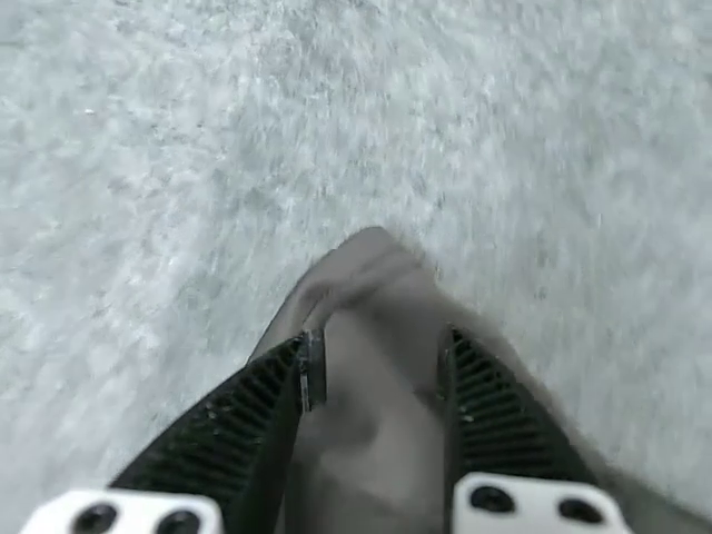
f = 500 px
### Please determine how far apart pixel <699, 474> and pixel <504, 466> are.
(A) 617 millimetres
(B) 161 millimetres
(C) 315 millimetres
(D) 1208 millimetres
B

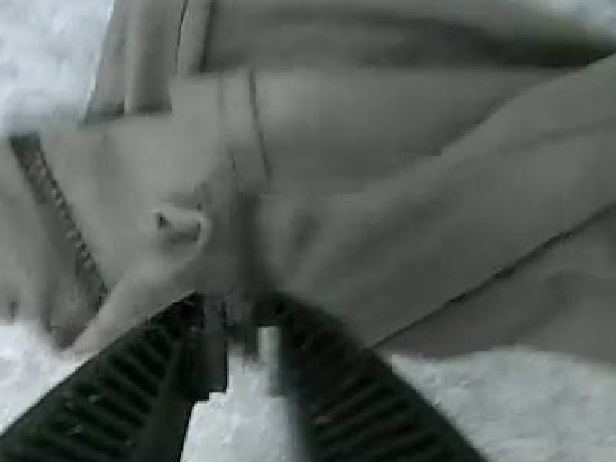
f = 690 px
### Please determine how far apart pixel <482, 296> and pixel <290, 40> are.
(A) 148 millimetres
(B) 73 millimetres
B

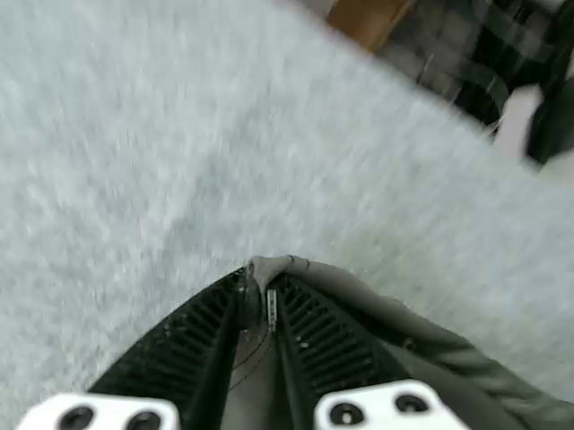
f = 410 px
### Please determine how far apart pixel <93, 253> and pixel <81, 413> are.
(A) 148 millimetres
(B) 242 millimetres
B

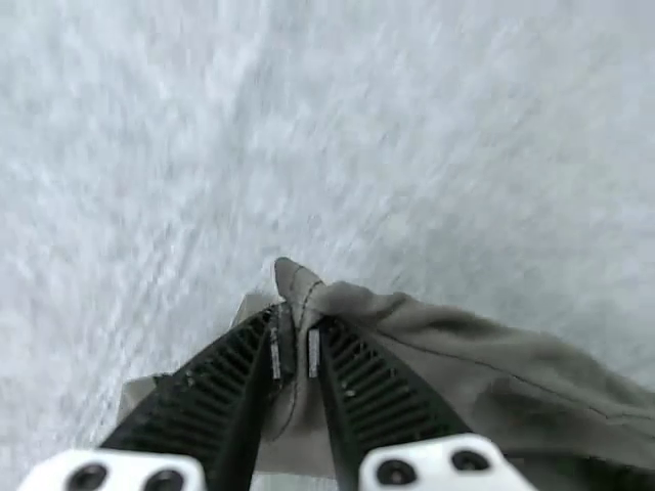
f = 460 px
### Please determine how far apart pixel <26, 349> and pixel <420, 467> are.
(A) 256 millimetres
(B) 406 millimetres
A

